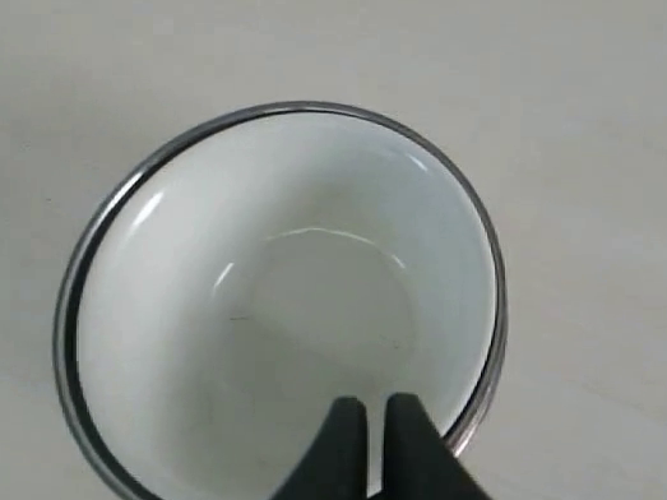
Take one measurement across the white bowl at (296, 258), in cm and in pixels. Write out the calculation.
Real size ≈ 13.3 cm
Opposite edges: (57, 339), (503, 294)
Apparent size = √((503 - 57)² + (339 - 294)²) = 448 px
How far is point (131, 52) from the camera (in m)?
0.351
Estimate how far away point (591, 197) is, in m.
0.279
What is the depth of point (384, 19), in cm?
33.6
